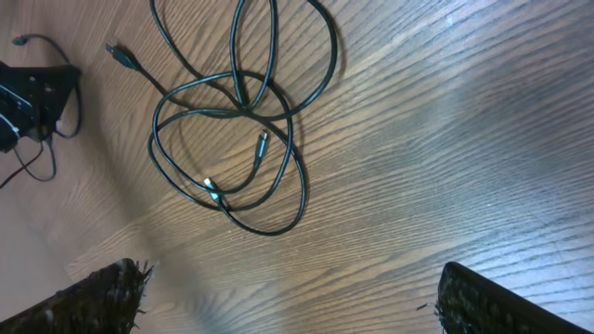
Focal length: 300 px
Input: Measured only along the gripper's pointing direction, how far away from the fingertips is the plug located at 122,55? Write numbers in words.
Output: Twelve inches
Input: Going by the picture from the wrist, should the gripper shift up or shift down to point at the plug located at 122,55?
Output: Up
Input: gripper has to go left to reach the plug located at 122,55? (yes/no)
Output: Yes
